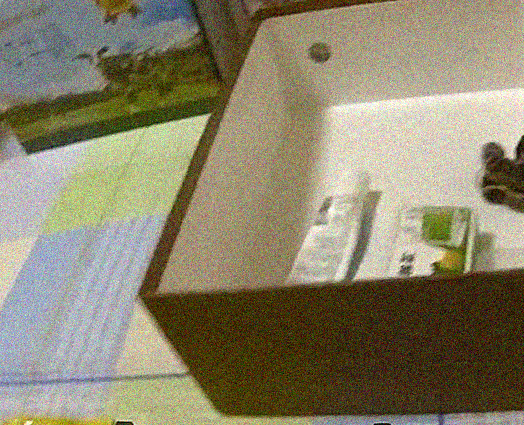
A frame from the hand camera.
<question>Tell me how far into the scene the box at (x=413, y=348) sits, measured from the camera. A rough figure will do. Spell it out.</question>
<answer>twenty-eight centimetres</answer>
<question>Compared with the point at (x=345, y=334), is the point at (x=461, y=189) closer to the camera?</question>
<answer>no</answer>
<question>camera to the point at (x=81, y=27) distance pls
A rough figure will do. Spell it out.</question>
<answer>fifty-nine centimetres</answer>
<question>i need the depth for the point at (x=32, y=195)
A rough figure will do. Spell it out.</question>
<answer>sixty-three centimetres</answer>
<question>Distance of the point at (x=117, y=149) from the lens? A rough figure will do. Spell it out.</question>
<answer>sixty-five centimetres</answer>
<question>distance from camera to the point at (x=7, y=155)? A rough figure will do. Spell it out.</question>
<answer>seventy-three centimetres</answer>
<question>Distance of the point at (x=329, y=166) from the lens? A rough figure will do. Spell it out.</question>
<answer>fifty-one centimetres</answer>
